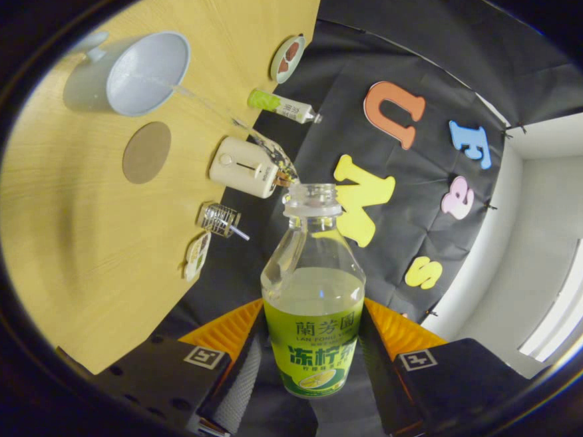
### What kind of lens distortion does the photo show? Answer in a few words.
Strong fisheye curvature with dark corners.

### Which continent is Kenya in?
Kenya is in Africa.

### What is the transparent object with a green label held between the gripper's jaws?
It is a plastic drink bottle.

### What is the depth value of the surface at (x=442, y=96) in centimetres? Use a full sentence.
The camera sees the surface at (x=442, y=96) at a depth of 64.5 centimetres.

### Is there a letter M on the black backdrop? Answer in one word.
Yes

